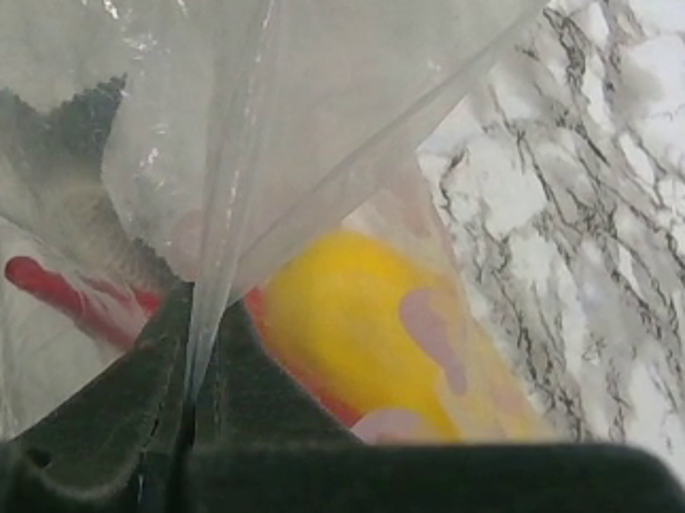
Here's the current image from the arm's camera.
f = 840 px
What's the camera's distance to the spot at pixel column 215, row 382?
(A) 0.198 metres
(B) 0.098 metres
(B)
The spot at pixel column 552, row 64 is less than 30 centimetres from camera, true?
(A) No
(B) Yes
(A)
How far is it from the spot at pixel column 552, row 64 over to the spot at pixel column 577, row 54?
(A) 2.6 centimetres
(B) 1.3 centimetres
(B)
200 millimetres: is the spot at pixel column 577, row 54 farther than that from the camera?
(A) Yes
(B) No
(A)
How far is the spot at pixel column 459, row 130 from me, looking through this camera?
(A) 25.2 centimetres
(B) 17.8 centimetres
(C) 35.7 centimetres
(C)
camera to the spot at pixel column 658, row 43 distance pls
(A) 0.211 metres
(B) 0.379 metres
(B)
